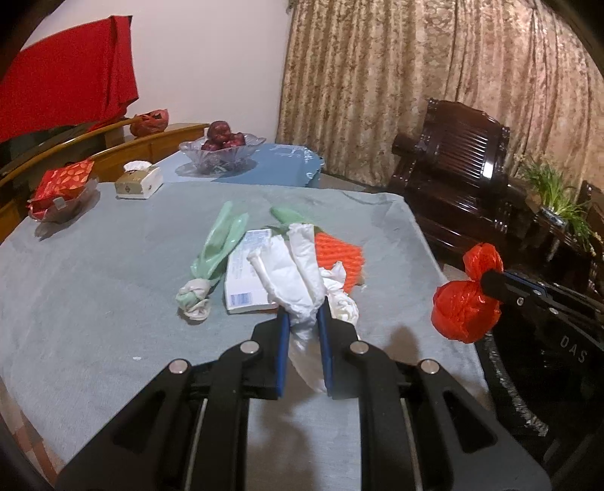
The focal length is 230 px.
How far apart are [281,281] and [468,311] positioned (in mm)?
133

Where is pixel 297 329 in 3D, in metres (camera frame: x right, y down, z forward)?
(-0.003, 0.040, 0.109)

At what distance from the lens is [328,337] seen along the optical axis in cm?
8.5

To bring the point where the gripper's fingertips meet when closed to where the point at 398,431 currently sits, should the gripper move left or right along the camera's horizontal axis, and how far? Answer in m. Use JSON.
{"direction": "right", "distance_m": 0.023}

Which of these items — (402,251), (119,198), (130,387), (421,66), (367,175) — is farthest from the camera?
(367,175)

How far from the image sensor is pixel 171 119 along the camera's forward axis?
53.36 inches

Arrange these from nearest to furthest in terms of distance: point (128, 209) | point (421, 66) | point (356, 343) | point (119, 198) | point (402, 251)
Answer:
point (356, 343) < point (402, 251) < point (128, 209) < point (119, 198) < point (421, 66)

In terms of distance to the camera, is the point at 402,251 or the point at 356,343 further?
the point at 402,251

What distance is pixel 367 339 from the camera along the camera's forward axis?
0.230 metres

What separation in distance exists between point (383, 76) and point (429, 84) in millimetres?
437

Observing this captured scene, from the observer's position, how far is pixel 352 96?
1.827 meters

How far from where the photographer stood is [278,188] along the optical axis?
1.600ft

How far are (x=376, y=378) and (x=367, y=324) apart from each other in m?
0.199

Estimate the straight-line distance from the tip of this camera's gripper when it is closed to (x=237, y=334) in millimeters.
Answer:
128

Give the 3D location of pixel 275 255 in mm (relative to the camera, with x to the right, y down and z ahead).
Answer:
(-13, 3, 103)

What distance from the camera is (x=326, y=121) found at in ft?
6.805

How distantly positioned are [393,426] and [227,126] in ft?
2.355

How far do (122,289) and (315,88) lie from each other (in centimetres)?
241.7

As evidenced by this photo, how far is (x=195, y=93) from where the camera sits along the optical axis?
1.401m

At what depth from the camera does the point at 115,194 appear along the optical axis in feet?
1.610

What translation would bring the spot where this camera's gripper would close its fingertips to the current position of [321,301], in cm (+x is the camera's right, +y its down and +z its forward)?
(0.8, -1.0, -2.5)

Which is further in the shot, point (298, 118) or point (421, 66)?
point (298, 118)

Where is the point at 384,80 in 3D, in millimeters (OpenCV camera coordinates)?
(724, -1506, 1596)

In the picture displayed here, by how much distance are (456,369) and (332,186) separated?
1.972m

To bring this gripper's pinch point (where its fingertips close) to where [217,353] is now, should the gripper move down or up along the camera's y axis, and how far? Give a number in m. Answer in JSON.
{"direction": "down", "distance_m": 0.070}

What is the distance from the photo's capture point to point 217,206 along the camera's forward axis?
1.449ft

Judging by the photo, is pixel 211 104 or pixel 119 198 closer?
pixel 119 198
